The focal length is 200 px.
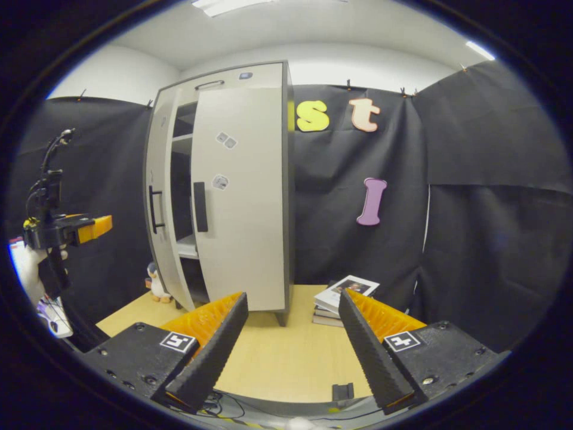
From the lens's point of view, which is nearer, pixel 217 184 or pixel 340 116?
pixel 217 184

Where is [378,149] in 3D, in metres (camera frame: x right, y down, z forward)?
(0.526, -0.434, 0.949)

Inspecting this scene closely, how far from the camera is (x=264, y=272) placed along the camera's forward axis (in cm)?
55.1

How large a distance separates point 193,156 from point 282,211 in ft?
0.988

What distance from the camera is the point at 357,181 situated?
1001 mm

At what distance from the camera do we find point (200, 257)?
505mm

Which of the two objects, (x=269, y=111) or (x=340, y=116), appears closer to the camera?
(x=269, y=111)

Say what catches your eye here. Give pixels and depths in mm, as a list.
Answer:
- cabinet [241,191]: 492 mm

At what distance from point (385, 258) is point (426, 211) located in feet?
1.405

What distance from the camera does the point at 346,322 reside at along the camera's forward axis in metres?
0.112

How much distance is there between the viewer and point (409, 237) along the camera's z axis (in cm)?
98.9

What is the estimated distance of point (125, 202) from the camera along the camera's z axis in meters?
0.781

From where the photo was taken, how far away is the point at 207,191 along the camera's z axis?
1.545 feet

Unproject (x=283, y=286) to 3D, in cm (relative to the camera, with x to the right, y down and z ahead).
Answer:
(-0.9, 25.9, 57.4)

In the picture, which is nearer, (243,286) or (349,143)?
(243,286)

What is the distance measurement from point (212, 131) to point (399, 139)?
103.0 cm

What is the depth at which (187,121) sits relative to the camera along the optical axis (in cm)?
68.5

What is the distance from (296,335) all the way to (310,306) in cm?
21.2
